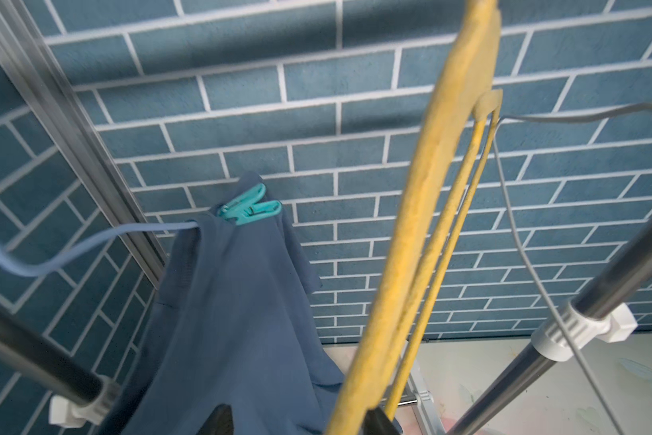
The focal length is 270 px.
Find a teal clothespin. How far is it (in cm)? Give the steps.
Pixel: (250, 209)
Edges: (240, 194), (255, 220)
Size in pixels = √((255 − 240)² + (220 − 194)²) = 30 px
Real size ≈ 2.5 cm
Distance = focal length × real size ÷ size in pixels = 270 × 2.5 ÷ 30 = 22.5 cm
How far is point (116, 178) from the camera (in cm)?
36.9
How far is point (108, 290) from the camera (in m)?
0.382
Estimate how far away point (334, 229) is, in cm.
42.0
